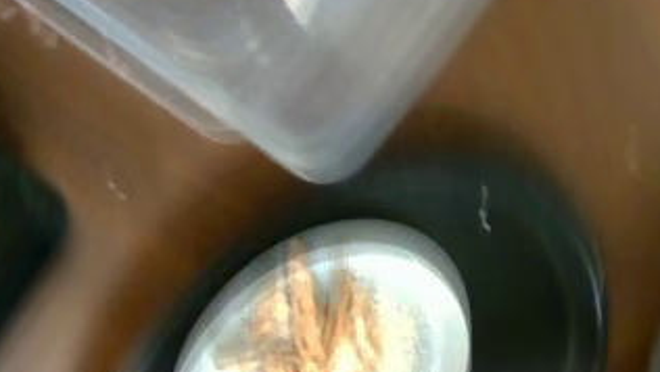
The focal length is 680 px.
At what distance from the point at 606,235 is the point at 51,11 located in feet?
1.256

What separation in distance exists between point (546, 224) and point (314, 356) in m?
0.175

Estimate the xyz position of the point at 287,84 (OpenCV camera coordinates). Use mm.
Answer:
(-20, -47, 324)

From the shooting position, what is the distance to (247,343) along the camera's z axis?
0.341 m

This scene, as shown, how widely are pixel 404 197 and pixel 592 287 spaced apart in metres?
0.176

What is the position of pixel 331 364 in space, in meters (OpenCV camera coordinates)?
(0.001, 0.099, 0.373)

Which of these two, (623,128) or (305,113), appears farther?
(623,128)

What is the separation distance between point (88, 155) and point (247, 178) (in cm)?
7.3

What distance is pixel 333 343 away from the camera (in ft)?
1.216

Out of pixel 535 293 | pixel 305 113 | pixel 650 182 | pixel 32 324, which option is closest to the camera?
pixel 32 324

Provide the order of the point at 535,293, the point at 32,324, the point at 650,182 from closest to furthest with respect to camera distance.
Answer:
the point at 32,324 < the point at 535,293 < the point at 650,182

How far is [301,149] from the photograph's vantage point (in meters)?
0.342

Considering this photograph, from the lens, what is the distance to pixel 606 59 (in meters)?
0.434

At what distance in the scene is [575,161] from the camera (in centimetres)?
44.2

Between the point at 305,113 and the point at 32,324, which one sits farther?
the point at 305,113

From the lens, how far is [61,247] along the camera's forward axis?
292mm

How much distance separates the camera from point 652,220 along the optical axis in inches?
19.63

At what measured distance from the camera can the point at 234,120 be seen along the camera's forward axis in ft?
1.053

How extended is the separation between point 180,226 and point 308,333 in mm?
90

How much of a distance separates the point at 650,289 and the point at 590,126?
0.167 meters

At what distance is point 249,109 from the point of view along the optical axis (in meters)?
0.322

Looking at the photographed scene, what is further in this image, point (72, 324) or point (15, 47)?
point (72, 324)

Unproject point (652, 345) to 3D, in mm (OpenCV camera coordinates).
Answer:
(268, 133, 540)
